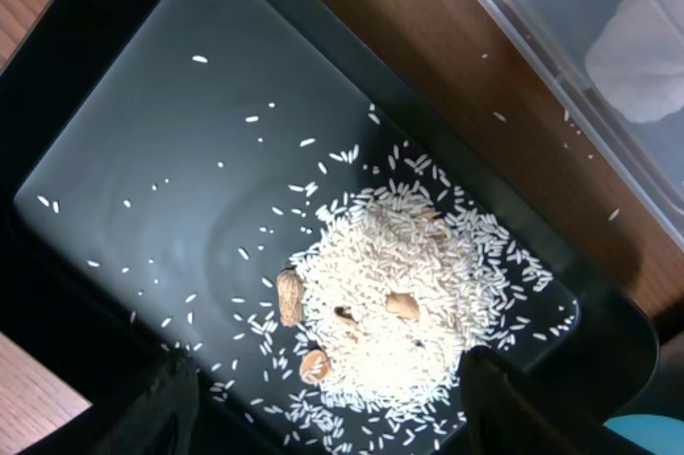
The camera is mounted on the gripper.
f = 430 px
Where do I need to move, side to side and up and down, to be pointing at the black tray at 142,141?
left: 8.5 centimetres, then up: 1.7 centimetres
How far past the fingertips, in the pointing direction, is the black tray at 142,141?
approximately 12.4 centimetres
